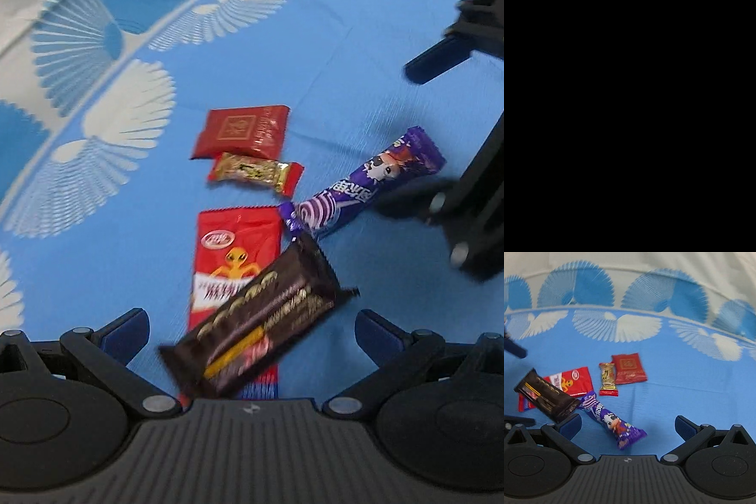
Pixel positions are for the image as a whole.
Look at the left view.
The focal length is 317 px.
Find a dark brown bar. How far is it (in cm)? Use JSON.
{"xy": [262, 317], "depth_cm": 16.5}
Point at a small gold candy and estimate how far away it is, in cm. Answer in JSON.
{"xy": [256, 171], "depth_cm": 22.7}
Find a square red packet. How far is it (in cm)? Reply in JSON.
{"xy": [242, 132], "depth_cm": 24.7}
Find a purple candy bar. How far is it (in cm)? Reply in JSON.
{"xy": [365, 183], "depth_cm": 18.4}
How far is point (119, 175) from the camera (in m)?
0.278
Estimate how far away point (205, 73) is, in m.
0.316
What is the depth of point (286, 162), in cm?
23.1
